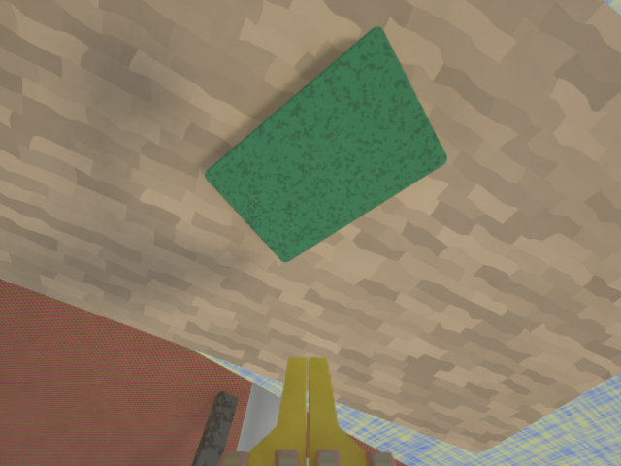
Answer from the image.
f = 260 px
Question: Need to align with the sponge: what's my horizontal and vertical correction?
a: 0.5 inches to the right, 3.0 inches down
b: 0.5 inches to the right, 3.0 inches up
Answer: b

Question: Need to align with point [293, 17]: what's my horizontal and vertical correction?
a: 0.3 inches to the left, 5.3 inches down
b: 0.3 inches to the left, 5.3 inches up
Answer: b

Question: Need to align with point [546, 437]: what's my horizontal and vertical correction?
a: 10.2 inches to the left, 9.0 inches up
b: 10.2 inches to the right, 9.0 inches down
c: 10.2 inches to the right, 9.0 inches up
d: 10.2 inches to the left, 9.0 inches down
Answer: b

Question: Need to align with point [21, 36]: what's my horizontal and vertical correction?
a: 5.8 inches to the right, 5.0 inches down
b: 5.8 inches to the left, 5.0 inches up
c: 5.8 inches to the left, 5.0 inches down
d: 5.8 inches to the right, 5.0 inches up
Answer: b

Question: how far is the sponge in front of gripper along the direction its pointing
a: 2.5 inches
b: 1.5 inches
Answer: a

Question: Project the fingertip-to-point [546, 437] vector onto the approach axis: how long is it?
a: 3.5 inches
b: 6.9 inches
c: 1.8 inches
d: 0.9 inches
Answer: a

